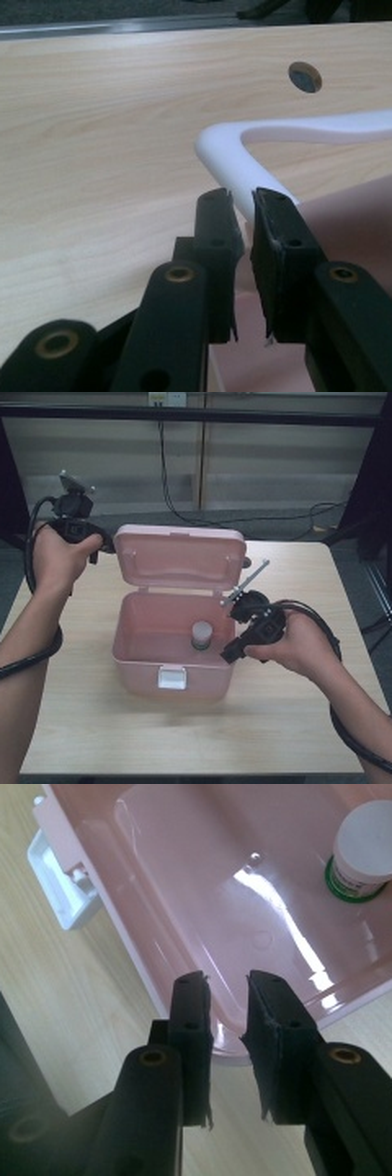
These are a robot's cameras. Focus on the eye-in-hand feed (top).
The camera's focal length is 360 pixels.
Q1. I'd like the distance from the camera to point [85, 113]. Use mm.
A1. Around 355 millimetres.

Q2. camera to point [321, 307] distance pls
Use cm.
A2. Around 6.9 centimetres.

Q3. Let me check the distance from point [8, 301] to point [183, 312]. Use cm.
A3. Around 27.0 centimetres.

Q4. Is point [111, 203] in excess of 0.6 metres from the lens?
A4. Nope.

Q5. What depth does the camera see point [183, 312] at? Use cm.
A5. Around 6.2 centimetres.

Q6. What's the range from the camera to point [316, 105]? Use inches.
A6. Around 17.3 inches.

